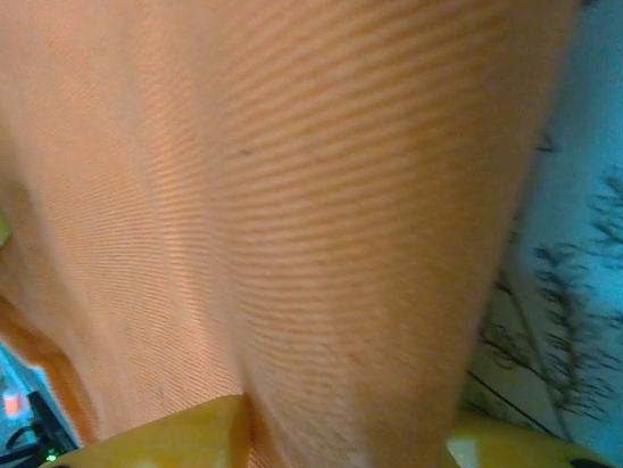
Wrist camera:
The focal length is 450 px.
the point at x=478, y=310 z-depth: 7 centimetres
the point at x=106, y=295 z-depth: 16 centimetres
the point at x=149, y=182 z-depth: 12 centimetres
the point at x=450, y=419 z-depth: 7 centimetres
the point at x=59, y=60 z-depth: 14 centimetres
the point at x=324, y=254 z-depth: 6 centimetres
